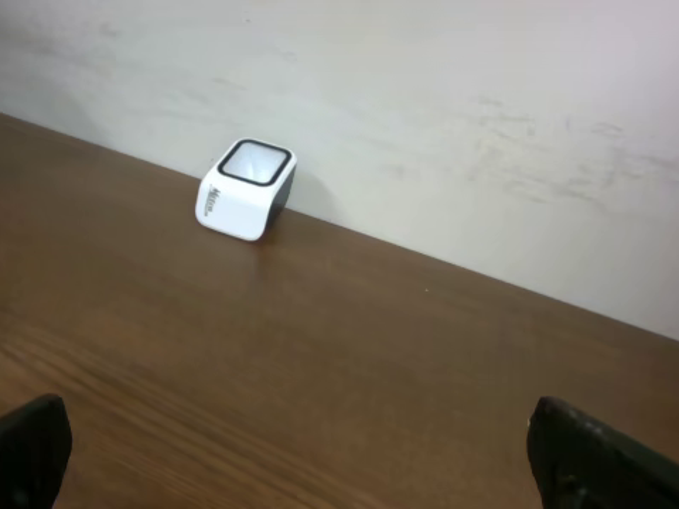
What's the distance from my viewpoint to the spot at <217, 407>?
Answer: About 314 mm.
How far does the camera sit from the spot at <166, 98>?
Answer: About 649 mm.
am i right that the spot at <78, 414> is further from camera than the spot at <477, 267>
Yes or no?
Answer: No.
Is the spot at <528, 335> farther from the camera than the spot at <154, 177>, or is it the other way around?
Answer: The spot at <154, 177>.
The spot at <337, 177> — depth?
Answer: About 633 mm.
